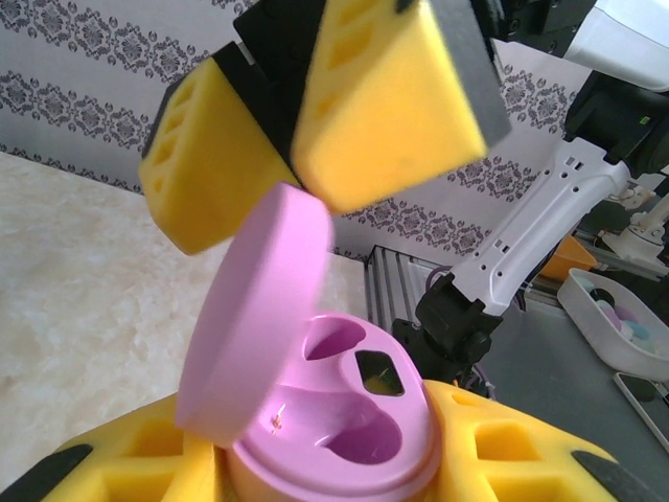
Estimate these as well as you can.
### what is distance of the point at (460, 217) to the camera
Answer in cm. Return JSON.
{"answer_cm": 76.9}

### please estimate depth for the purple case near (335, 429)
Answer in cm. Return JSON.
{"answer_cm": 7.9}

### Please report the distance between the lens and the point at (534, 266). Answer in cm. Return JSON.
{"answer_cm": 43.3}

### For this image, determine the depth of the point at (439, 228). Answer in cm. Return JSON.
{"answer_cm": 78.3}

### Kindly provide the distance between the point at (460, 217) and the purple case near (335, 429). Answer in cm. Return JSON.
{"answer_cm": 74.1}

